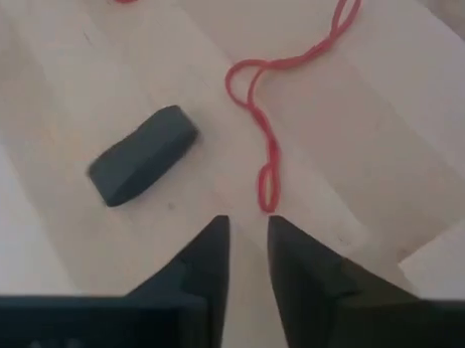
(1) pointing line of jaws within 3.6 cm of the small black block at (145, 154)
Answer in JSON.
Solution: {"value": false}
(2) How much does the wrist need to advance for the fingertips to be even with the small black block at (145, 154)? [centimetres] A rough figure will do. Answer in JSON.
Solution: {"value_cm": 6}
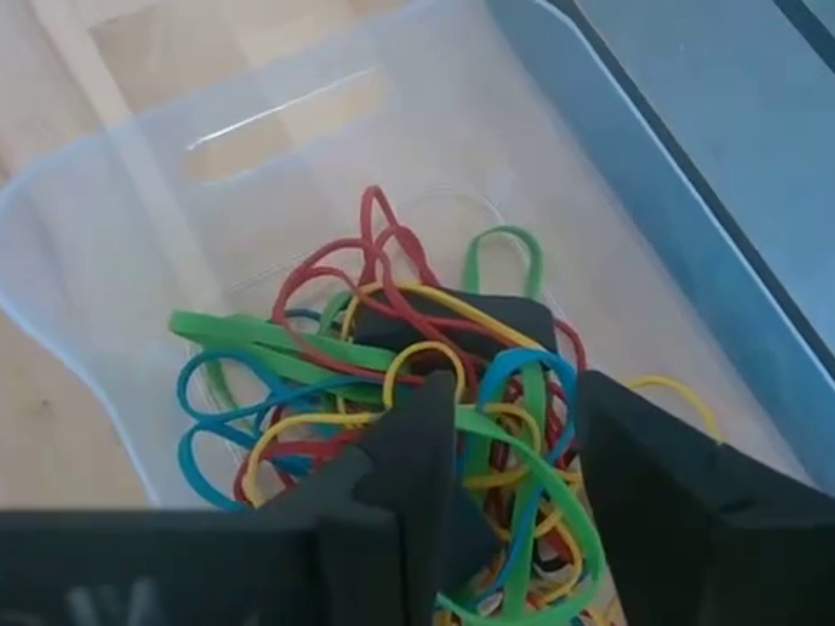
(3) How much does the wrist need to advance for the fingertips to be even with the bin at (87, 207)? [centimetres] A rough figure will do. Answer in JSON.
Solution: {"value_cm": 10}
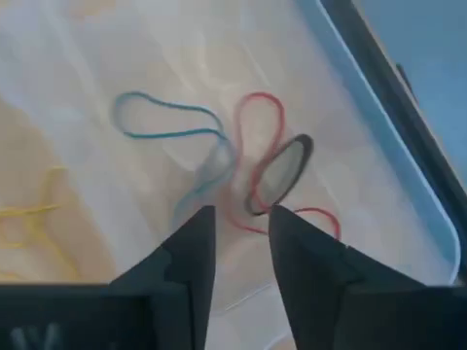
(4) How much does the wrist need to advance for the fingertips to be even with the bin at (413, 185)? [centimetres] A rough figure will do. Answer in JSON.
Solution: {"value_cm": 10}
